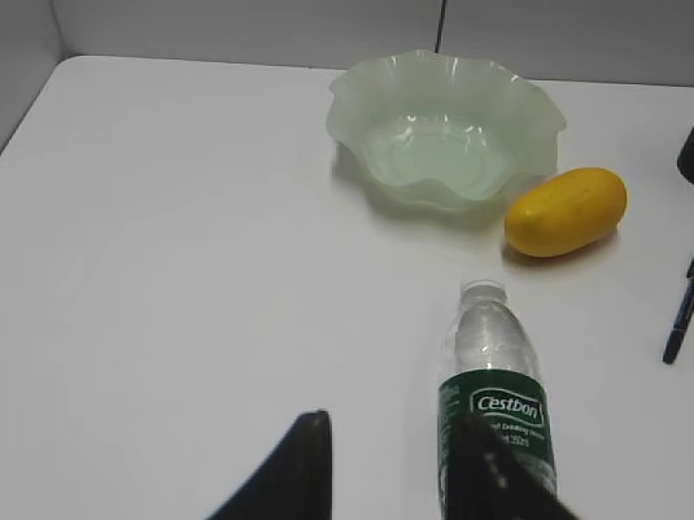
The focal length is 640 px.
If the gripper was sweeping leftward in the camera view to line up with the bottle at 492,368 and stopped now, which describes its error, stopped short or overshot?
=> Overshot
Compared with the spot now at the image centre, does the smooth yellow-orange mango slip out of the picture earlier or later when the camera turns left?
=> Earlier
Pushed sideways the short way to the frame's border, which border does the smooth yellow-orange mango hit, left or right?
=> Right
